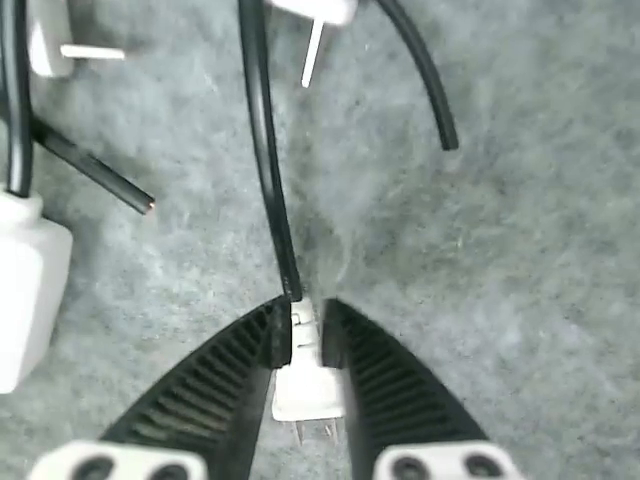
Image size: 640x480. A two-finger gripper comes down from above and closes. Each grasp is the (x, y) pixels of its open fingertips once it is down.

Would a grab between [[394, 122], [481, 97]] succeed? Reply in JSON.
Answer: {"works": true}

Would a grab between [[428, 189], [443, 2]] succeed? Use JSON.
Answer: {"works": false, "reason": "slips"}

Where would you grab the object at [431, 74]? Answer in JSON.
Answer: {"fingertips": [[382, 122], [492, 83]]}

